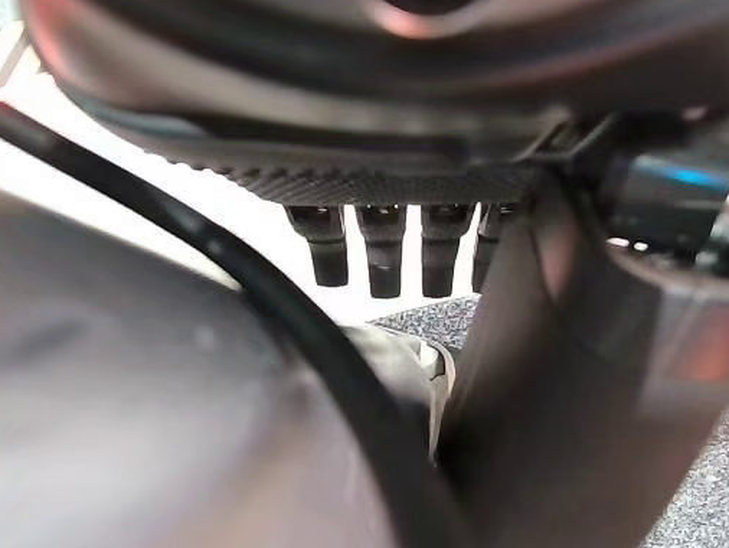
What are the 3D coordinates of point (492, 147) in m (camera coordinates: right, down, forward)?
(0.018, -0.018, 0.062)

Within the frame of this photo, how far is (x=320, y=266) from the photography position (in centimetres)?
15.1

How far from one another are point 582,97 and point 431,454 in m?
0.064

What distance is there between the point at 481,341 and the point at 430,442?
0.023 m

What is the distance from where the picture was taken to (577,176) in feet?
0.198

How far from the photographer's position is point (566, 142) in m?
0.059

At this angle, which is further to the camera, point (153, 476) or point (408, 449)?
point (408, 449)

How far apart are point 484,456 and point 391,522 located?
0.074 feet

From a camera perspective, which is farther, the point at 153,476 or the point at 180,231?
the point at 180,231

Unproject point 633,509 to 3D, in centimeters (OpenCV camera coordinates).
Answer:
(4.2, 3.7, 6.2)

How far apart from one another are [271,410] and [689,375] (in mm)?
56

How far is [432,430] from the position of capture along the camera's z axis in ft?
0.279

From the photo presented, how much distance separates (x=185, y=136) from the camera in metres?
0.068

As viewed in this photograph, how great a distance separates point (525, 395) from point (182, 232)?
0.061 metres

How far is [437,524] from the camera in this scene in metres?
0.072

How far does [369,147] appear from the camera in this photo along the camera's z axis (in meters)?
0.065

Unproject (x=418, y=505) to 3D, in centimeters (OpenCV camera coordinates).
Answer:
(0.9, 4.1, 7.3)

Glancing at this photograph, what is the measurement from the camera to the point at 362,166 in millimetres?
71

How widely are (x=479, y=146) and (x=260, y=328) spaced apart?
0.140ft

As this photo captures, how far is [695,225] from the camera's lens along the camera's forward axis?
0.054m

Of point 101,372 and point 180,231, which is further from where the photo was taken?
point 180,231
